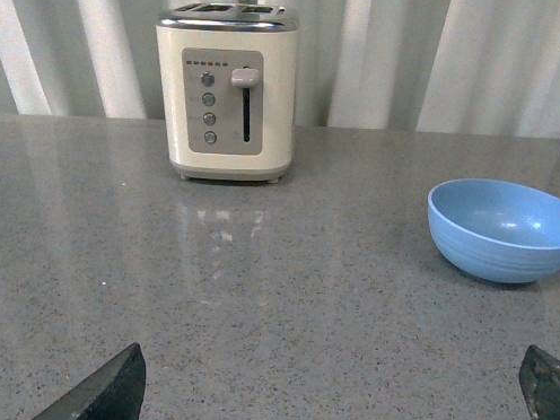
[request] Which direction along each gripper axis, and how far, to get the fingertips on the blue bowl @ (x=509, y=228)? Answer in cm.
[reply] You'd move 21.1 cm to the right, 11.9 cm down and 32.2 cm forward.
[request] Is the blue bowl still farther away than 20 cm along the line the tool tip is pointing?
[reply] yes
